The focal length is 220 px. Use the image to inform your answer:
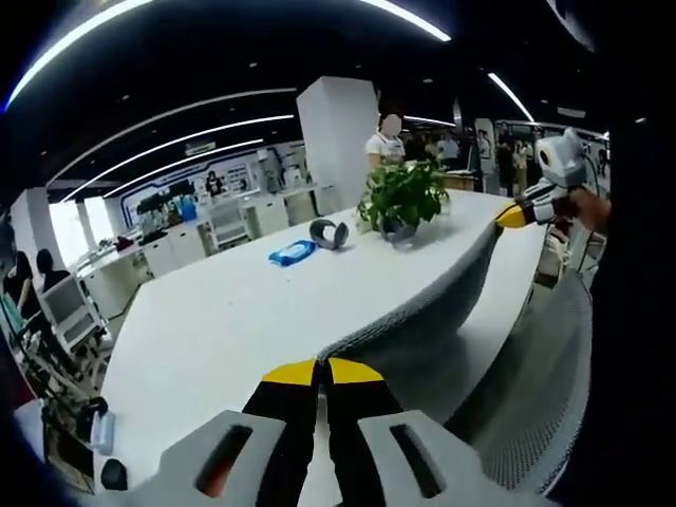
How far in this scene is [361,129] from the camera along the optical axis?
3350mm

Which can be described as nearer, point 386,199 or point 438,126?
point 386,199

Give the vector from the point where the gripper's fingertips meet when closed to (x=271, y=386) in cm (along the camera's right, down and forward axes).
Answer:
(-2.1, 0.1, -4.7)

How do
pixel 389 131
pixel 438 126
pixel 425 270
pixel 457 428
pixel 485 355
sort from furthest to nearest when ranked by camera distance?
pixel 438 126, pixel 389 131, pixel 425 270, pixel 485 355, pixel 457 428

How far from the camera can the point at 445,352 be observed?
344mm

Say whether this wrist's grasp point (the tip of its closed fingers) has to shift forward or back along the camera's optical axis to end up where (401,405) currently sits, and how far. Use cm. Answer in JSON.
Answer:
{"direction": "forward", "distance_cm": 14.8}

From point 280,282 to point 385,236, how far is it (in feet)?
1.445

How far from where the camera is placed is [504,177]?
145.59 inches

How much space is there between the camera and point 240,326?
0.515m

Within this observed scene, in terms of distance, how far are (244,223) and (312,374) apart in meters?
2.951

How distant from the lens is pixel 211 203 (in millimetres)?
3115

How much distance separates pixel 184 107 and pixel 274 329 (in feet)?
14.135

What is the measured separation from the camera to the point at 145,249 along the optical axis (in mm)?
2099

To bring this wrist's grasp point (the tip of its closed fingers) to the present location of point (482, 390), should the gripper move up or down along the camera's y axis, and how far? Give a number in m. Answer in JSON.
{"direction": "down", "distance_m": 0.162}

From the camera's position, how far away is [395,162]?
1.674m

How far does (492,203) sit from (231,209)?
2815mm

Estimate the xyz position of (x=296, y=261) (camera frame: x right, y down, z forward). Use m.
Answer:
(-0.124, 0.015, 0.824)

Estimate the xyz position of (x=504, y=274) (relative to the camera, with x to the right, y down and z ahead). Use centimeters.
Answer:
(50.8, 4.9, 50.2)

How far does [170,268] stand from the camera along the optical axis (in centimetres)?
232.5

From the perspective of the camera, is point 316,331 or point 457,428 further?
point 316,331

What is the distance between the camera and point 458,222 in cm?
93.5

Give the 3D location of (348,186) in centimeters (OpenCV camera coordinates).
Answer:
(30.1, -115.7, 352.4)

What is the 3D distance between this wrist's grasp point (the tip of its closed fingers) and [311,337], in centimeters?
35.0

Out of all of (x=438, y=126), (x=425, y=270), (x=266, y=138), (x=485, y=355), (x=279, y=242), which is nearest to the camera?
(x=485, y=355)

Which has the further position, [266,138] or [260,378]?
[266,138]

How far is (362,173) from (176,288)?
11.165 feet

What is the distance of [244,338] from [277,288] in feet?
0.728
